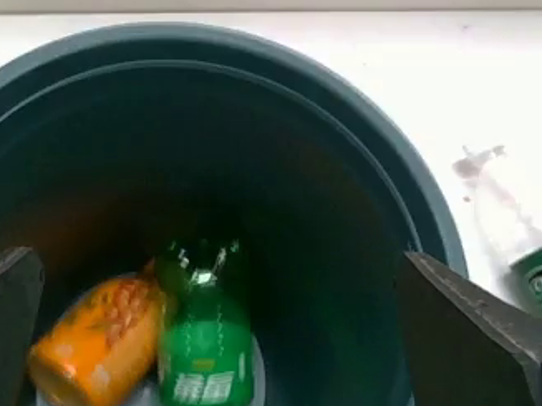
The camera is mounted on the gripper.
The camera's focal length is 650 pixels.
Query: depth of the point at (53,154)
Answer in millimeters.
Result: 332 mm
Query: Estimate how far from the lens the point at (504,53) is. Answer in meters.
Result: 0.68 m
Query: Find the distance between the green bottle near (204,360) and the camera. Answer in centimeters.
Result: 40 cm
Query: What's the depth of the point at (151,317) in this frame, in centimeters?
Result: 42 cm
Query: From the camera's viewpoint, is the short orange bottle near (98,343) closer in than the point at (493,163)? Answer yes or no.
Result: yes
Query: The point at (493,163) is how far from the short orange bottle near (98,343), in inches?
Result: 16 in
